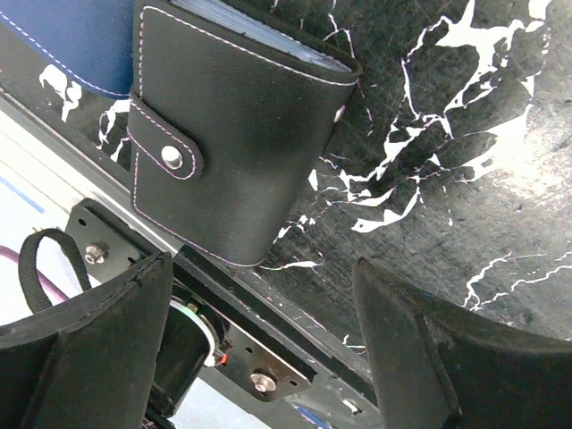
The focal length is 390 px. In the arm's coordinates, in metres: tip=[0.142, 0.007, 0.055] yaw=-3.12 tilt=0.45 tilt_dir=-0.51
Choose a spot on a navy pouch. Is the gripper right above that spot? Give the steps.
Navy pouch: pixel (73, 37)
Spot straight below the gripper: (285, 223)
Offset right in the picture ≈ -0.082 m
Offset up in the picture ≈ 0.072 m
Picture right, in the arm's axes = (cos(yaw), sin(yaw)) = (cos(-3.12), sin(-3.12)) = (-1.000, -0.022)
Picture up, in the arm's axes = (-sin(yaw), cos(yaw)) = (0.022, -1.000)
Move = offset right × picture right + offset up × picture up = -0.082 × (-1.000, -0.022) + 0.072 × (0.022, -1.000) = (0.084, -0.070) m
Target = tip + move = (0.142, 0.007) + (0.084, -0.070) = (0.226, -0.063) m
Distance to move = √(0.084² + (-0.070)²) = 0.109 m
Lined up (within 0.02 m)? 0.109 ≥ 0.02, so no
